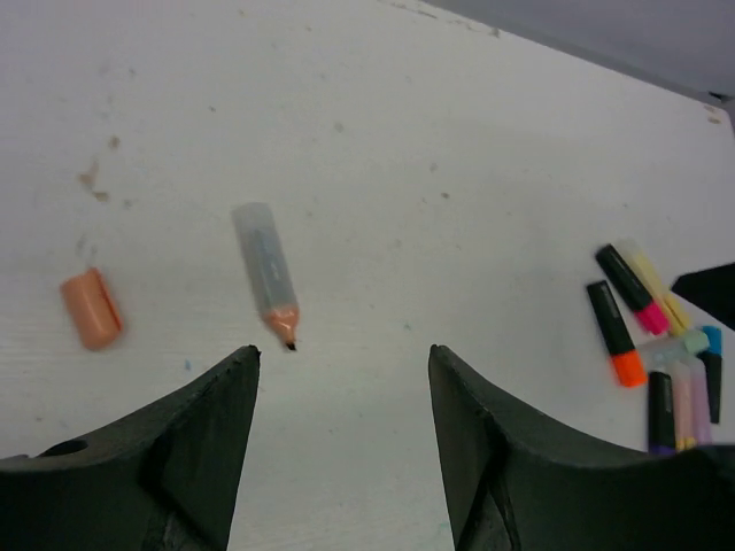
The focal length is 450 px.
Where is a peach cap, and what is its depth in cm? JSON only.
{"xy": [91, 308], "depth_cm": 24.2}
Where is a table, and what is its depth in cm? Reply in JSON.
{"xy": [459, 115], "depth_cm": 42.2}
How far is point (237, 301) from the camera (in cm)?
29.5
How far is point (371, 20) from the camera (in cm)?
40.3
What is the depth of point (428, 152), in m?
0.395
